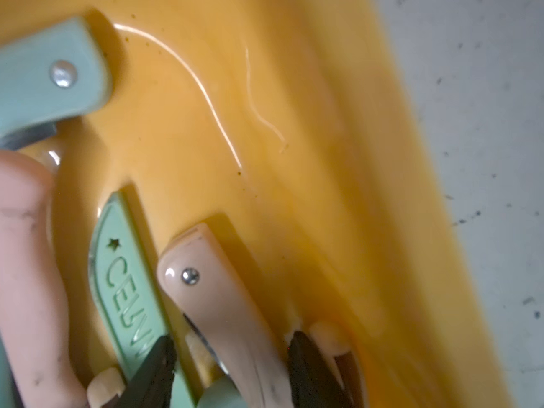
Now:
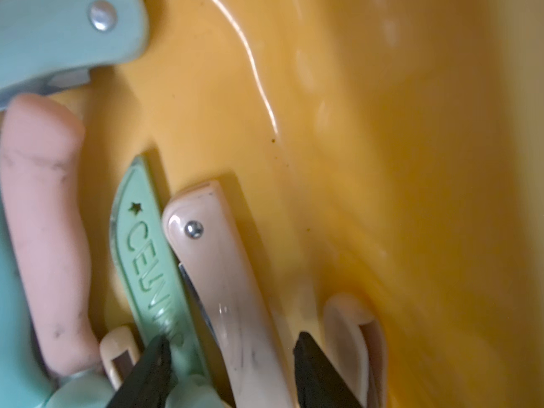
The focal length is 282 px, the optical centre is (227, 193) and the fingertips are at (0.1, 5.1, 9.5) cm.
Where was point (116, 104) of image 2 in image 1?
[85, 150]
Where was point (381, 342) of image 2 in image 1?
[358, 372]
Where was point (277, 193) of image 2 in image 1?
[249, 222]
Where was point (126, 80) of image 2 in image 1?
[93, 127]
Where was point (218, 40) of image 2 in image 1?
[178, 84]
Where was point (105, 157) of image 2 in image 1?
[78, 199]
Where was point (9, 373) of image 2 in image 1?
out of view
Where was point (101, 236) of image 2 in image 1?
[79, 276]
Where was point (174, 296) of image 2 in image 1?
[156, 330]
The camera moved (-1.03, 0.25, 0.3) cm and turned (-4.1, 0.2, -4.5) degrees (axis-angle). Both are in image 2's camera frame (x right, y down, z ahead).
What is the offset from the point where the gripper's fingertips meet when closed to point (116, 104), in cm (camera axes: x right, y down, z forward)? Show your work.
Same point in image 1: (85, 150)
Lens distortion: small
With the camera's turn undone = (85, 150) rotated by (4.1, -0.2, 4.5) degrees = (86, 118)
Shift in x = 86 - 116 = -30 px
Pixels from centre = 86 - 227 = -141 px
Depth = (focal length · move right - pixels from centre · move ahead) / shift = (282 · (-1.03) - (-141) · 0.3) / (-30) = (-290.46 - (-42.3)) / (-30) = -248.16 / (-30) = 8.3 cm
Right of the camera ≈ -3.2 cm
Down from the camera ≈ -2.4 cm
Offset = (right, down, depth) - fingertips = (-3.2, -2.4, 8.3) - (0.1, 5.1, 9.5) = (-3.3, -7.5, -1.2) cm
Between the fingers? no
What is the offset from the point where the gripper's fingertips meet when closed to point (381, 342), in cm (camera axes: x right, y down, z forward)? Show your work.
Same point in image 1: (358, 372)
Lens distortion: small
With the camera's turn undone = (358, 372) rotated by (4.1, -0.2, 4.5) degrees = (338, 354)
Shift in x = 338 - 381 = -43 px
Pixels from centre = 338 - 227 = 111 px
Depth = (focal length · move right - pixels from centre · move ahead) / shift = (282 · (-1.03) - 111 · 0.3) / (-43) = (-290.46 - 33.3) / (-43) = -323.76 / (-43) = 7.5 cm
Right of the camera ≈ 4.1 cm
Down from the camera ≈ 3.7 cm
Offset = (right, down, depth) - fingertips = (4.1, 3.7, 7.5) - (0.1, 5.1, 9.5) = (4.0, -1.4, -2.0) cm
Between the fingers? no
